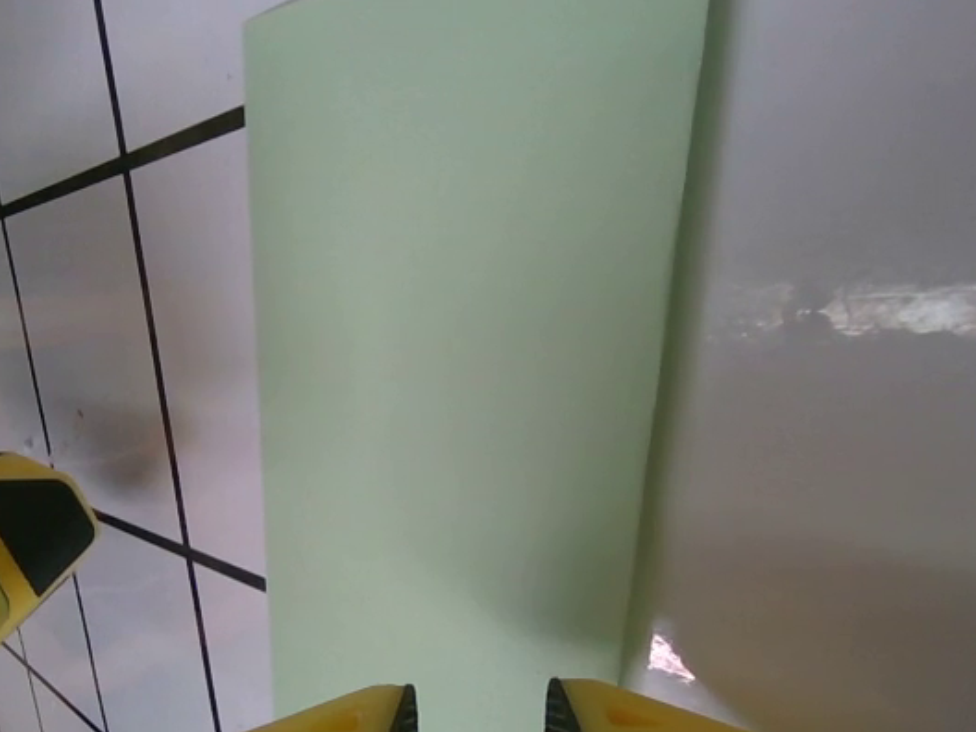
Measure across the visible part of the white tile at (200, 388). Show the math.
Physical size ≈ 9.6 cm
Edges: (189, 151), (209, 551)
Size in pixels = √((209 − 189)² + (551 − 151)²) = 400 px
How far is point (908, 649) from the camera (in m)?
0.078
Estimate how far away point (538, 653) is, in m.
0.116
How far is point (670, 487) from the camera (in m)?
0.093
